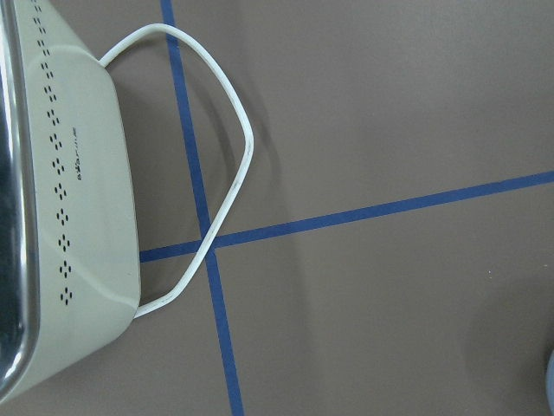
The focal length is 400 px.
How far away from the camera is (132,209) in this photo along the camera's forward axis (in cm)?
33.0

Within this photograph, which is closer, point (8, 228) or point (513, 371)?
point (8, 228)

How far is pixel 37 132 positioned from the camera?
0.194 m

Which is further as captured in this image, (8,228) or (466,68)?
(466,68)

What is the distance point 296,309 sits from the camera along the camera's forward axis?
351 mm

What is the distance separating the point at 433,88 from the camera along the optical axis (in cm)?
37.8

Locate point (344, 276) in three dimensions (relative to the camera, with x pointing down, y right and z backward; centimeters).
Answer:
(5.9, 6.0, -35.6)

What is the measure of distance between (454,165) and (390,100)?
8.5cm

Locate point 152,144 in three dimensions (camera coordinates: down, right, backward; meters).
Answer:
(-0.059, -0.112, -0.363)

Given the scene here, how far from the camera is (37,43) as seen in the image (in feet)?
0.696

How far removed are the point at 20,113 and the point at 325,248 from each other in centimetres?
24.9

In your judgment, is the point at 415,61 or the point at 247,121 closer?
the point at 247,121

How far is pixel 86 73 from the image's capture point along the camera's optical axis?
11.08 inches

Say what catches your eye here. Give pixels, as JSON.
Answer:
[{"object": "white cable", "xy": [241, 173]}]

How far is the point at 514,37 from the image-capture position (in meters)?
0.386

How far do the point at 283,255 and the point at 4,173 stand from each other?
0.227 metres

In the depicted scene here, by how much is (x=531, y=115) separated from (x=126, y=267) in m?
0.385

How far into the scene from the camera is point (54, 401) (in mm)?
336
